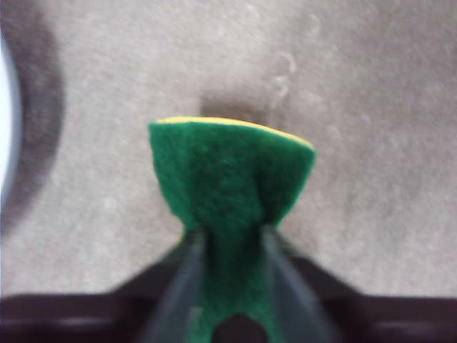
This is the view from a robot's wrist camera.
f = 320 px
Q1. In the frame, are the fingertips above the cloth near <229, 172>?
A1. No.

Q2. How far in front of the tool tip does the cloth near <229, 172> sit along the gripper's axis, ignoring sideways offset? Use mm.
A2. Estimated 7 millimeters.

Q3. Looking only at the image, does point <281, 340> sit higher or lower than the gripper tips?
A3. Point <281, 340> is lower in the image.

